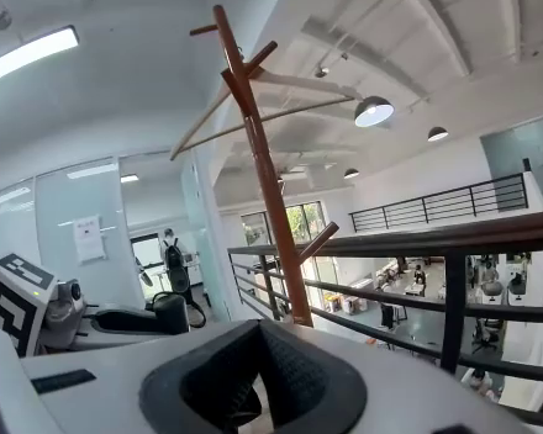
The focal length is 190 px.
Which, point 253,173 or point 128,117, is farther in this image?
point 253,173

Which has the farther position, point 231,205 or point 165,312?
point 231,205

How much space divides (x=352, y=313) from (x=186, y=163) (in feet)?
21.31

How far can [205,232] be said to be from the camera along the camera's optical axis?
89.31 inches

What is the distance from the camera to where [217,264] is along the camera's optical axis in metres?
2.12

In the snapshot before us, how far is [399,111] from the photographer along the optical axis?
4.21m

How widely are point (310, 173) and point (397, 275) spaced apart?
492.0cm

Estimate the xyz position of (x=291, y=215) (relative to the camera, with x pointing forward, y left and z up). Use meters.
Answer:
(6.271, -0.689, 0.065)

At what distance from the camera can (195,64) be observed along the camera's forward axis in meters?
2.15

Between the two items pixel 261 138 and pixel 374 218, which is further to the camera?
pixel 374 218

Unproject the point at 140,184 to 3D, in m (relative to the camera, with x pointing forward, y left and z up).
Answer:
(3.514, 2.849, 0.749)

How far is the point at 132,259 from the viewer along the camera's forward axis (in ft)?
5.63

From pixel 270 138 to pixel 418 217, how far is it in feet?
16.55

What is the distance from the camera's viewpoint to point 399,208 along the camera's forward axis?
216.06 inches

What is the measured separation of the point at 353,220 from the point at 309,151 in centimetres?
331.0

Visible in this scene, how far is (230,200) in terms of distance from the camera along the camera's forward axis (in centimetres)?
517.0

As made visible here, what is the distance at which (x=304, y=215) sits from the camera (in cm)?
651.1

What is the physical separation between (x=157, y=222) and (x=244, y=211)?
2533 millimetres

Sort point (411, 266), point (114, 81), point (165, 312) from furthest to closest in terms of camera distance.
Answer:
point (411, 266) → point (114, 81) → point (165, 312)

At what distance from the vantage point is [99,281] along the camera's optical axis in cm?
148.9

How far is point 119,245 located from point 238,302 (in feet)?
5.10

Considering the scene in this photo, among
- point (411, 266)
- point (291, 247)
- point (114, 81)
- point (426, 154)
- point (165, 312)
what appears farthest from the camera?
point (411, 266)

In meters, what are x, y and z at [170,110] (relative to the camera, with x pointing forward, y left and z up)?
(2.115, 1.314, 1.441)
